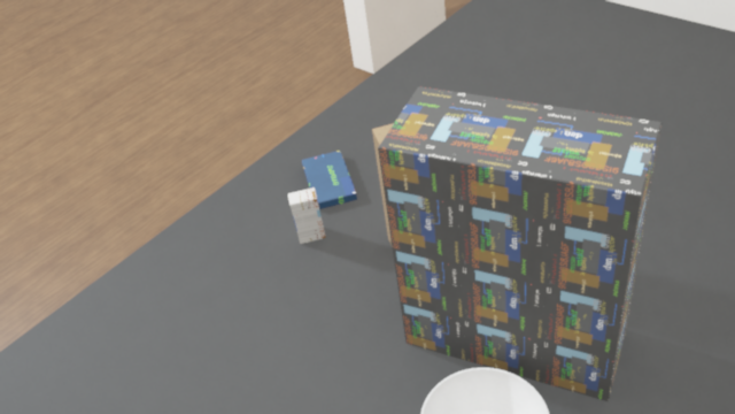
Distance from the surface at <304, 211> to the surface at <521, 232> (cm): 31.0
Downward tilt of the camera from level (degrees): 42
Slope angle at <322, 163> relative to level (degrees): 0
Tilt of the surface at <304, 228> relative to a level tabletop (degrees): 90
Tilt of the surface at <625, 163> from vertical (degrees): 90
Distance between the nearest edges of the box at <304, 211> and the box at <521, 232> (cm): 14.1
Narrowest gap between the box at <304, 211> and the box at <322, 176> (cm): 3.0
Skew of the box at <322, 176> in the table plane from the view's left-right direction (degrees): 76
